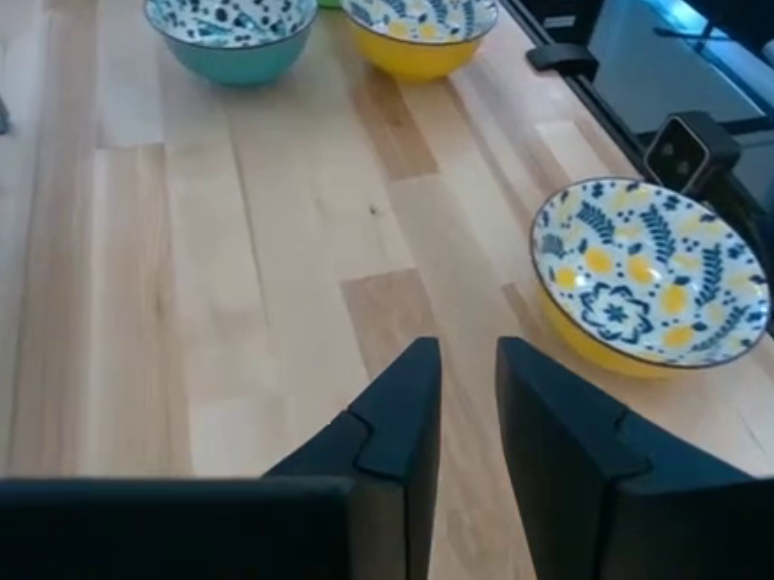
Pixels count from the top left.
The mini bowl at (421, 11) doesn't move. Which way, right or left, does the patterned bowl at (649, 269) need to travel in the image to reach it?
Left.
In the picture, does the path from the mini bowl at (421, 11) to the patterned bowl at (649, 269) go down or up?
Down.
